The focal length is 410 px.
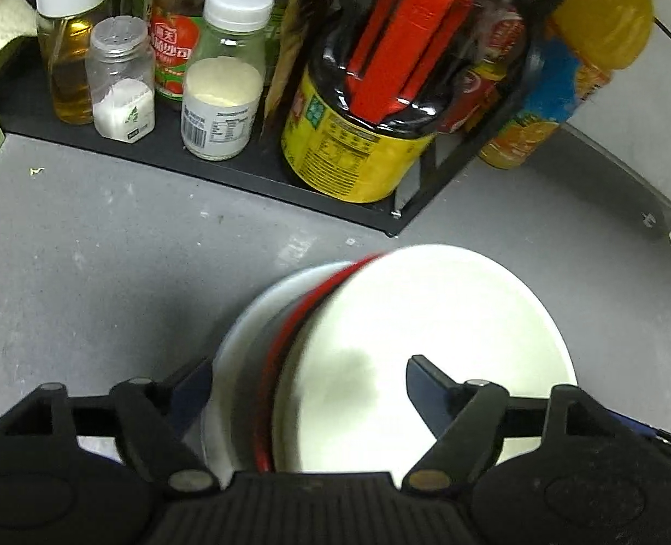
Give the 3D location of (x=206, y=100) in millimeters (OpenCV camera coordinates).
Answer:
(-81, -110, 234)

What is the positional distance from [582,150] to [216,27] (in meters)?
0.468

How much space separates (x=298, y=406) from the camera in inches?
4.99

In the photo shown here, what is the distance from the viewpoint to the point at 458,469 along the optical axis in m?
0.065

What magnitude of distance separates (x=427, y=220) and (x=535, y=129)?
0.484ft

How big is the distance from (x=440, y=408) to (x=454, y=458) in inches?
1.82

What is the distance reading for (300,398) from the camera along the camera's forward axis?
0.128 m

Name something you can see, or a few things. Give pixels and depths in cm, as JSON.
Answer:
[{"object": "counter", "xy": [69, 272], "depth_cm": 23.1}]

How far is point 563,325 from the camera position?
0.365 meters

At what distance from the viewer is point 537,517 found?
48 mm

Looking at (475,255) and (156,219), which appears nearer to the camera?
(475,255)

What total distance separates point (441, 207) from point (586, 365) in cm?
22.8

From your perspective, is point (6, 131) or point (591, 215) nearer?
point (6, 131)

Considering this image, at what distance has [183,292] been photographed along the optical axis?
25.6 cm

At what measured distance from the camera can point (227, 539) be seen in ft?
0.150

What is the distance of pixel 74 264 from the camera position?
0.234 meters

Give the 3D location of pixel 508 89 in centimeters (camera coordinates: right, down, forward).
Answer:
(9.3, -9.6, 18.5)

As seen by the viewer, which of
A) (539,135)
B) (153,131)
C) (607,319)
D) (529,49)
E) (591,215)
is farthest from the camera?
(591,215)
